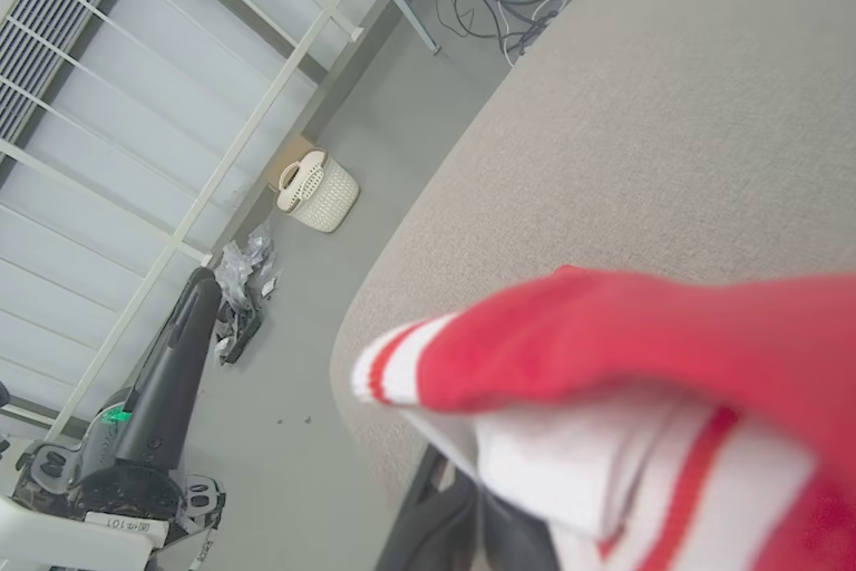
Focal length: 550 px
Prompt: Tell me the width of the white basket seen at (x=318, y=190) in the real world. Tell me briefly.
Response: Somewhere near 0.19 meters.

